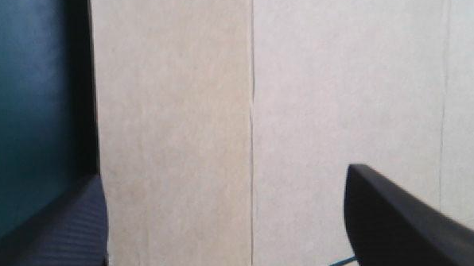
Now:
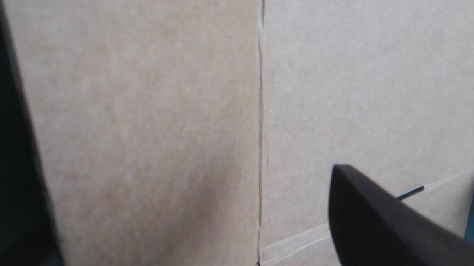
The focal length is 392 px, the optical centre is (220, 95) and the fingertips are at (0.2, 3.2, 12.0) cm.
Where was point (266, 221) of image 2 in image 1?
[257, 261]
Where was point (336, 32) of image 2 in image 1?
[306, 109]
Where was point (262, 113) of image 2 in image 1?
[253, 168]
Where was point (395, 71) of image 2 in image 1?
[354, 141]
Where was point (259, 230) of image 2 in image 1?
out of view
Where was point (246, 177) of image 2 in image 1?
[238, 216]
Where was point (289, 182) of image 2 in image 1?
[274, 227]
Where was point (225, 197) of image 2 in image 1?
[218, 225]
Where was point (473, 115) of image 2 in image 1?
[425, 182]
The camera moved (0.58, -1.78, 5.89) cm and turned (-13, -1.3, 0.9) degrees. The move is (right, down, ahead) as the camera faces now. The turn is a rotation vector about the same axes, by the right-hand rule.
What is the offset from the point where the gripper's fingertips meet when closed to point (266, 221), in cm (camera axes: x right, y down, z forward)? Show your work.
Same point in image 1: (257, 261)
Lens distortion: small
Without the rotation = (257, 261) rotated by (13, 1.3, -0.9) degrees = (265, 163)
Parallax in y = 163 - 221 = -58 px
Pixels from centre = 163 - 95 = 68 px
Depth = (focal length * move down - pixels from centre * move ahead) / parallax = (392 * (-1.78) - 68 * 5.89) / (-58) = (-697.76 - 400.52) / (-58) = -1098.28 / (-58) = 18.9 cm
Right of the camera = (x - centre x) * depth / focal length = (266 - 220) * 18.9 / 392 = 2.2 cm
Down from the camera = (y - centre y) * depth / focal length = (221 - 95) * 18.9 / 392 = 6.1 cm
Offset = (right, down, depth) - fingertips = (2.2, 6.1, 18.9) - (0.2, 3.2, 12.0) = (2.0, 2.9, 6.9) cm
If I closed now, would that point be between the fingertips? no
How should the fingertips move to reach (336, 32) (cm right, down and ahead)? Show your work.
Same point in image 1: (306, 109)
Lens distortion: small
Without the rotation = (306, 109) rotated by (13, 1.3, -0.9) degrees = (317, 17)
Parallax in x = 317 - 336 = -19 px
Pixels from centre = 317 - 220 = 97 px
Depth = (focal length * move right - pixels from centre * move ahead) / parallax = (392 * 0.58 - 97 * 5.89) / (-19) = (227.36 - 571.33) / (-19) = -343.97 / (-19) = 18.1 cm
Right of the camera = (x - centre x) * depth / focal length = (336 - 220) * 18.1 / 392 = 5.4 cm
Down from the camera = (y - centre y) * depth / focal length = (32 - 95) * 18.1 / 392 = -2.9 cm
Offset = (right, down, depth) - fingertips = (5.4, -2.9, 18.1) - (0.2, 3.2, 12.0) = (5.2, -6.1, 6.1) cm
If I closed now, would that point be between the fingertips? no
